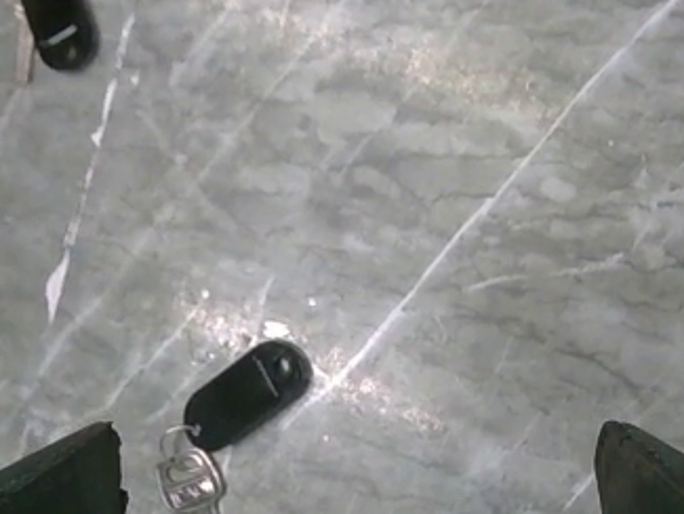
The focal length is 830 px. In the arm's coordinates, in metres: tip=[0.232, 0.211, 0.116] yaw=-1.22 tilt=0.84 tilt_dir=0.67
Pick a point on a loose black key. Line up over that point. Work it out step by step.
Loose black key: pixel (249, 392)
Spot straight below the gripper: (489, 370)
Offset right in the image ≈ -0.077 m
Offset up in the image ≈ -0.009 m
Image right, in the arm's axes = (cos(yaw), sin(yaw)) = (cos(-1.22), sin(-1.22)) = (0.344, -0.939)
Image up, in the arm's axes = (-sin(yaw), cos(yaw)) = (0.939, 0.344)
Move = offset right * image right + offset up * image up = -0.077 * (0.344, -0.939) + (-0.009) * (0.939, 0.344) = (-0.035, 0.069) m
Goal = tip + move = (0.232, 0.211) + (-0.035, 0.069) = (0.197, 0.280) m
Length of the move = sqrt((-0.035)^2 + 0.069^2) = 0.077 m
Lined up to begin with (within 0.02 m)? 0.077 >= 0.02, so no
